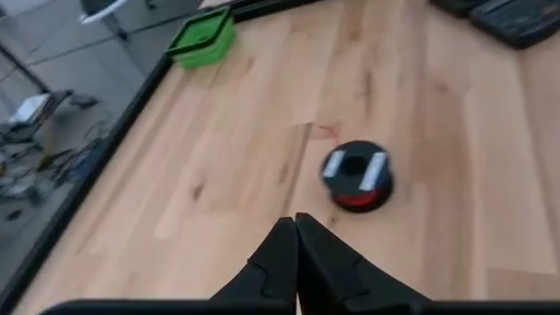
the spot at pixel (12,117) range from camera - 2.627 m
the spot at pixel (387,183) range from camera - 0.349 m
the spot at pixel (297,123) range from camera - 0.482 m
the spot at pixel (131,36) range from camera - 3.231 m
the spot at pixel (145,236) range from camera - 0.448 m
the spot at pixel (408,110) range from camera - 0.424 m
